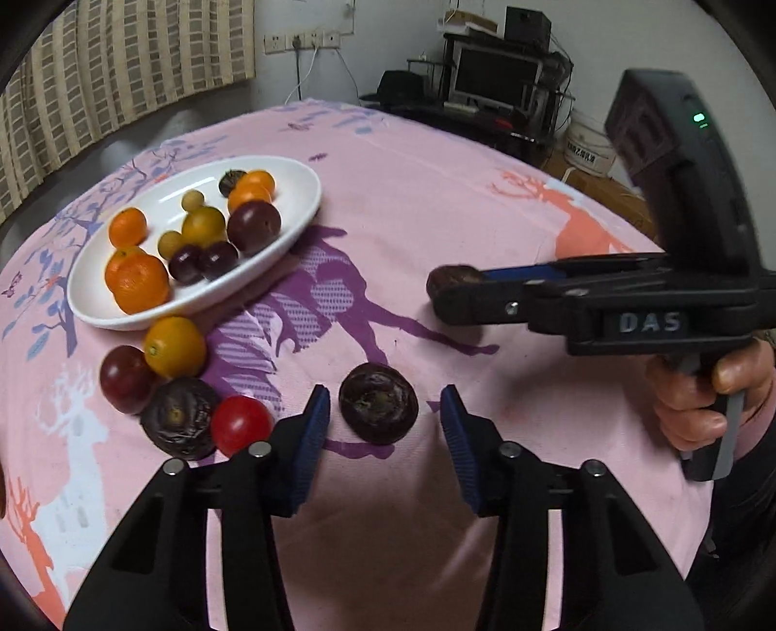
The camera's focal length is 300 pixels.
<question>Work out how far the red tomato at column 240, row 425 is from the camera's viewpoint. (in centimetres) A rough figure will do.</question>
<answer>11 centimetres</answer>
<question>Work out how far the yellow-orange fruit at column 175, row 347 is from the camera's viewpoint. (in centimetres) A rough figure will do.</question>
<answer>13 centimetres</answer>
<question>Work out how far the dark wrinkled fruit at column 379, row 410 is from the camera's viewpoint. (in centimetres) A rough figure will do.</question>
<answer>13 centimetres</answer>
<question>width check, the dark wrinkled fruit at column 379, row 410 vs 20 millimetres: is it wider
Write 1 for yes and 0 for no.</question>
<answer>1</answer>
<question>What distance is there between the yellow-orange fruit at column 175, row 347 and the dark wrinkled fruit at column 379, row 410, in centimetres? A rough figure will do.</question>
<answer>11 centimetres</answer>
